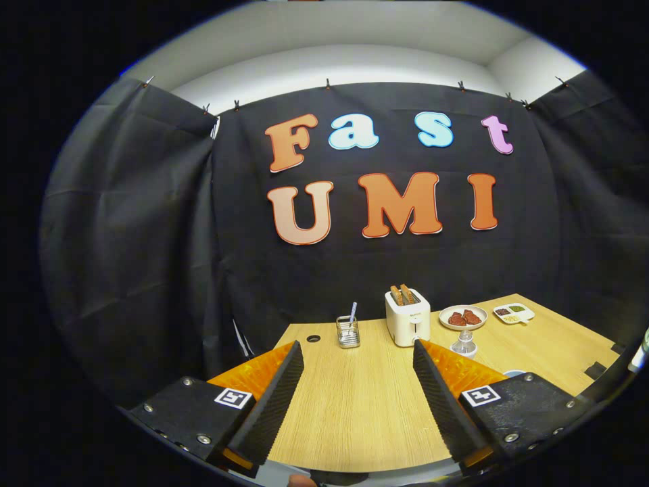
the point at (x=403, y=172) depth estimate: 34 inches
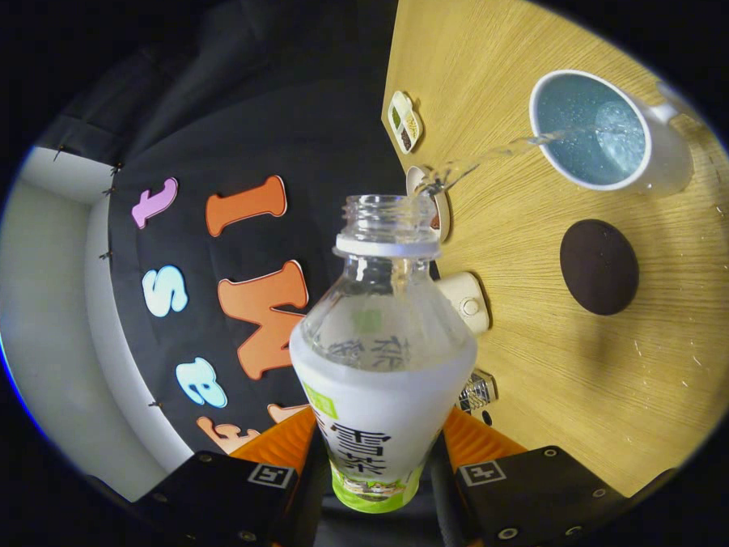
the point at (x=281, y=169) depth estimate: 31 inches
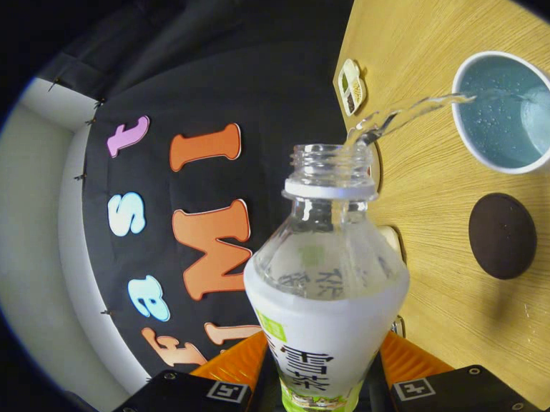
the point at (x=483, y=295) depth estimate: 6 inches
